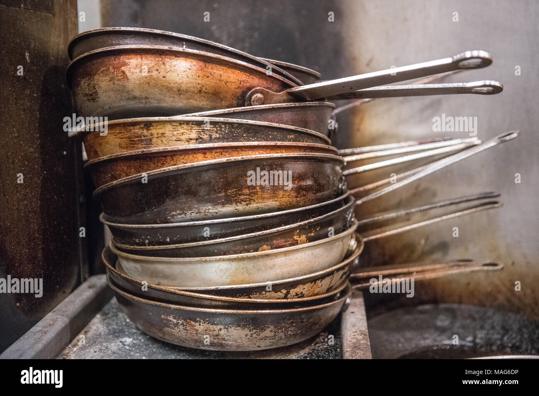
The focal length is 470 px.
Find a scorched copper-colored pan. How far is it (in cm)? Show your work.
Position in the image: (215, 226)
Edge pixels: (114, 237), (343, 204)
Span in pixels = √((343 − 114)² + (237 − 204)²) = 231 px
Physical span ≈ 24.7 cm
Distance from the camera = focal length × physical span ÷ span in pixels = 470 × 24.7 ÷ 231 = 50.3 cm
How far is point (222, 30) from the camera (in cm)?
71.1
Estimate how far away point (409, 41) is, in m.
0.723
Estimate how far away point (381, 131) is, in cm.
74.1
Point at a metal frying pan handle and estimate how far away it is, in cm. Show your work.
Position in the image: (368, 80)
Edge pixels: (245, 102), (491, 56)
Span in pixels = √((491 − 245)² + (102 − 56)²) = 250 px
Physical span ≈ 25.8 cm
Distance from the camera = focal length × physical span ÷ span in pixels = 470 × 25.8 ÷ 250 = 48.5 cm
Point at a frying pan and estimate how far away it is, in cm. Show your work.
Position in the image: (212, 80)
Edge pixels: (70, 84), (490, 61)
Span in pixels = √((490 − 70)² + (84 − 61)²) = 421 px
Physical span ≈ 45.1 cm
Distance from the camera = focal length × physical span ÷ span in pixels = 470 × 45.1 ÷ 421 = 50.3 cm
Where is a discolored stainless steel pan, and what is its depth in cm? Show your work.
Position in the image: (250, 289)
Edge pixels: (116, 283), (353, 270)
Span in pixels = √((353 − 116)² + (283 − 270)²) = 237 px
Physical span ≈ 26.2 cm
Distance from the camera = focal length × physical span ÷ span in pixels = 470 × 26.2 ÷ 237 = 52.0 cm
